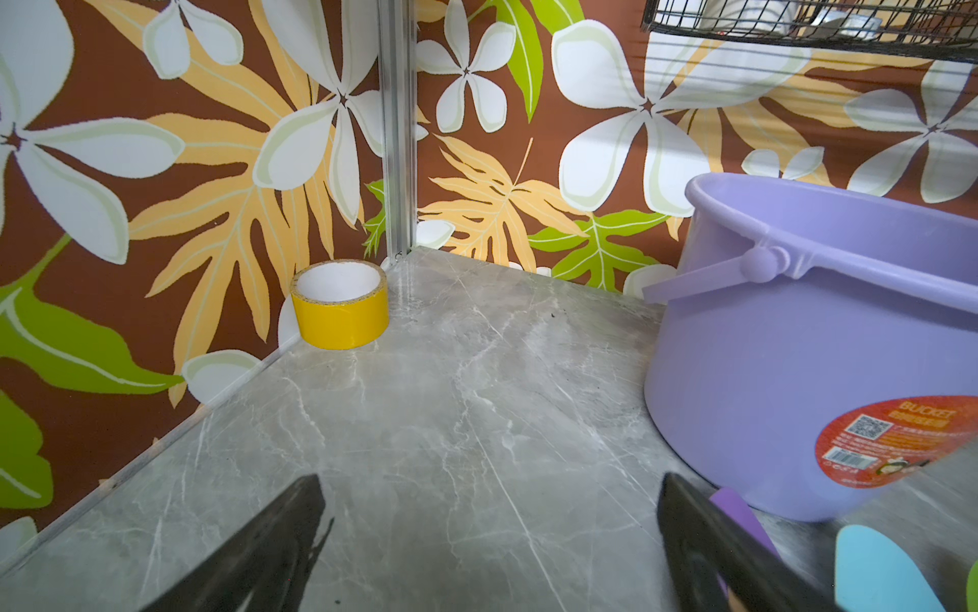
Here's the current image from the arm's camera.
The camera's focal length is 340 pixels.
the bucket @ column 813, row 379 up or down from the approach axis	down
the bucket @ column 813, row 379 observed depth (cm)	17.9
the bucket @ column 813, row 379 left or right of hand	right
